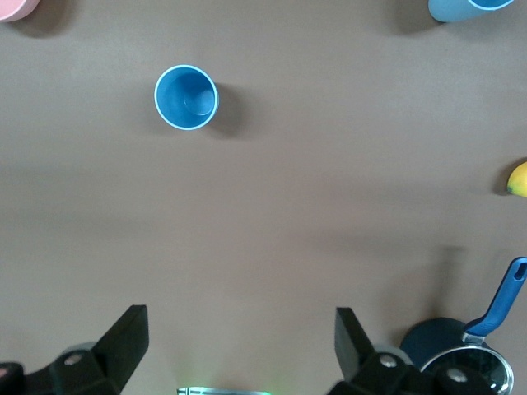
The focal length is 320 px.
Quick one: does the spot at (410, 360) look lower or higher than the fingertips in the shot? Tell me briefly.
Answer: In the shot, the spot at (410, 360) appears lower than the fingertips.
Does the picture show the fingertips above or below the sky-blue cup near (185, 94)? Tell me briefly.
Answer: The fingertips appear below the sky-blue cup near (185, 94) in the picture.
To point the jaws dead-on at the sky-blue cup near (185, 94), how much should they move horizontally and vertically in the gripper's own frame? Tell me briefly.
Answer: Move 0.110 meters left and 0.183 meters up.
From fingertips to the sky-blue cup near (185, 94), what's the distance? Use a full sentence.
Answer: The straight-line distance between the gripper tips and the sky-blue cup near (185, 94) is 0.414 meters.
